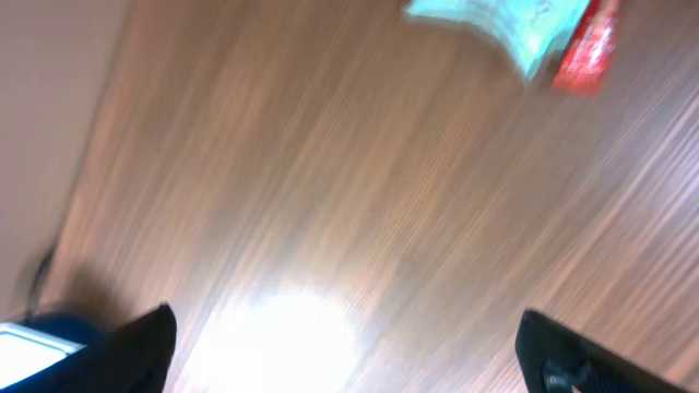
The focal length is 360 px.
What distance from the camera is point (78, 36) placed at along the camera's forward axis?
0.355m

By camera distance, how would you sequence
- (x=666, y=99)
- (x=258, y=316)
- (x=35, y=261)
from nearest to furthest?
(x=666, y=99) < (x=258, y=316) < (x=35, y=261)

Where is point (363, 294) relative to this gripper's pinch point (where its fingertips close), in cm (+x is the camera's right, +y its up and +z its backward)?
(1.7, -6.3, -25.7)

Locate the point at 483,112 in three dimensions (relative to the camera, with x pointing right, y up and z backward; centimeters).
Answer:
(11.9, 7.2, -30.6)

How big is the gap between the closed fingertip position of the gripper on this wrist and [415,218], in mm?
245

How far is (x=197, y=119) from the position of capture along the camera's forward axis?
0.381 meters

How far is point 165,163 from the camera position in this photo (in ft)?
1.305

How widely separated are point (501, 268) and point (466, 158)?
0.102 m

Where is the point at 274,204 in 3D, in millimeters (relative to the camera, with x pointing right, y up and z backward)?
(-74, -9, -367)

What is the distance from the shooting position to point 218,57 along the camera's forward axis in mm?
366

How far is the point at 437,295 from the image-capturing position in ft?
1.091

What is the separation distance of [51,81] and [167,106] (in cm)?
10.8

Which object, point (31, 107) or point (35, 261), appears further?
point (35, 261)

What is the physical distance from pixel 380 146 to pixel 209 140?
18.6 cm

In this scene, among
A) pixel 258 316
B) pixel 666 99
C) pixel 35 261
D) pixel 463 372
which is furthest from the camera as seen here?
pixel 35 261

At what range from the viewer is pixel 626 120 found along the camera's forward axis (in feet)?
0.914

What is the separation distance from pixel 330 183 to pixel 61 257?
38.0 cm

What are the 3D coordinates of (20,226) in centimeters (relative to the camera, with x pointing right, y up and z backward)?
(-37.8, -3.6, -40.7)

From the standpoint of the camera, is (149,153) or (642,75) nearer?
(642,75)

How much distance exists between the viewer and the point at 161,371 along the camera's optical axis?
0.289 ft

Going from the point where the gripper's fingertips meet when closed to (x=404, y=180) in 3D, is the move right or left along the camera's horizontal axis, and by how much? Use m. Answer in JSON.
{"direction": "right", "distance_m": 0.055}

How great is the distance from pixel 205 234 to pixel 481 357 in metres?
0.309

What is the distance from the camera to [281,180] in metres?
0.362

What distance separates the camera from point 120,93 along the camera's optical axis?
0.403m

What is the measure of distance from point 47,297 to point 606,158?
0.659m

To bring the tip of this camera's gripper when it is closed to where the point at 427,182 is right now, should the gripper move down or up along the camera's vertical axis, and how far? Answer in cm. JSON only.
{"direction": "up", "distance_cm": 4.7}

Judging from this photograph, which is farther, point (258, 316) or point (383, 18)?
point (258, 316)
